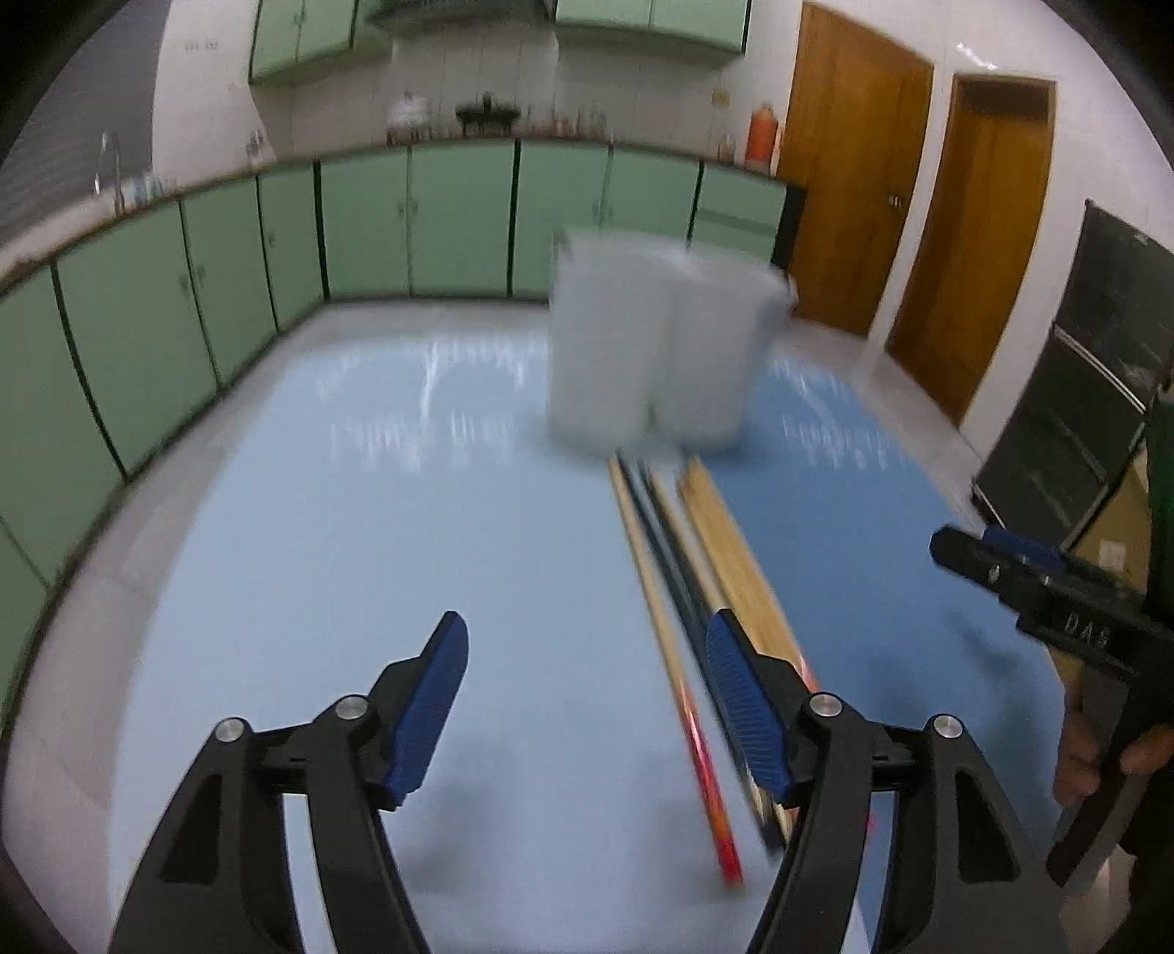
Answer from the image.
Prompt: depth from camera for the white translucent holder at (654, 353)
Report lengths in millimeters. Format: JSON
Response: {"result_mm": 258}

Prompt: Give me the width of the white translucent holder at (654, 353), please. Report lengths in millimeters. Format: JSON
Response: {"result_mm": 68}

